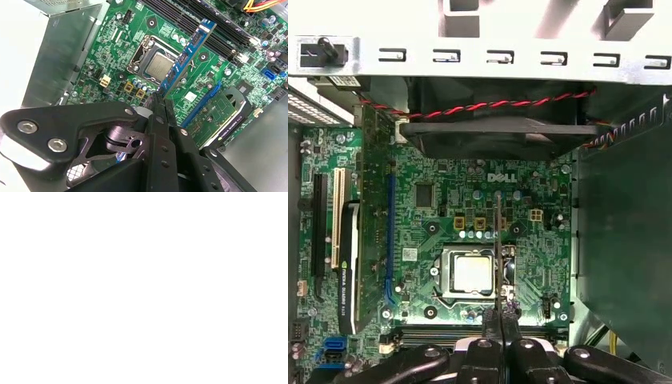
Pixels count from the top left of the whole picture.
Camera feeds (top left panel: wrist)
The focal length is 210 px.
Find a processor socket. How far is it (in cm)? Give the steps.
Position in the image: (157, 64)
Edge pixels: (142, 77), (163, 41)
Span in the image = √((163 - 142)² + (77 - 41)²) = 42 px
True span ≈ 5.0 cm
Depth = focal length · true span / span in the image = 210 · 5.0 / 42 = 25.0 cm
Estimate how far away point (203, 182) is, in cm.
8.7
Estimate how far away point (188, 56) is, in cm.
17.1
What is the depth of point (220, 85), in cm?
26.3
